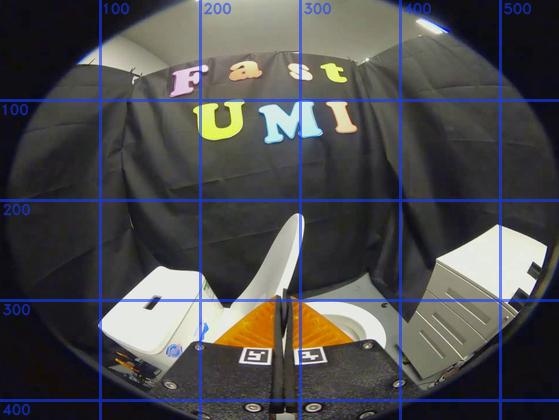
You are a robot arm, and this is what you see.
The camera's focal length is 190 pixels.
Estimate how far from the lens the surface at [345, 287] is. ~1197 millimetres.
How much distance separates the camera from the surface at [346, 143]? ~1160 millimetres.
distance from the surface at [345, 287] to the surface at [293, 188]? ~875 millimetres.
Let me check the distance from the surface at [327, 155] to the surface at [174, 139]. ~964 millimetres.
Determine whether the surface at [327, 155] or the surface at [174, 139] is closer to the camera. The surface at [174, 139].
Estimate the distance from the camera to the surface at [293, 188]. ~1128 millimetres.
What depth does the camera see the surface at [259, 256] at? ~1139 millimetres.
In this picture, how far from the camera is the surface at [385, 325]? ~751 millimetres.
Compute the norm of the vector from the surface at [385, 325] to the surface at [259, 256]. ~902 millimetres.
